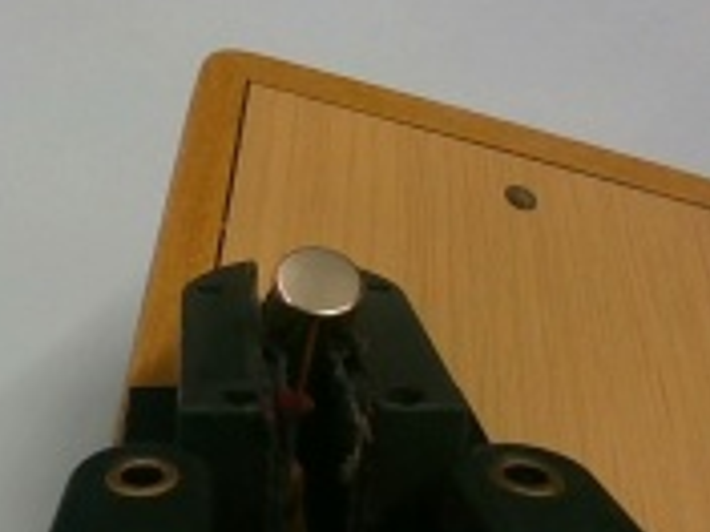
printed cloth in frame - N
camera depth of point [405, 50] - 317 mm
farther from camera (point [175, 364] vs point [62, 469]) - point [62, 469]
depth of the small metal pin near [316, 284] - 87 mm
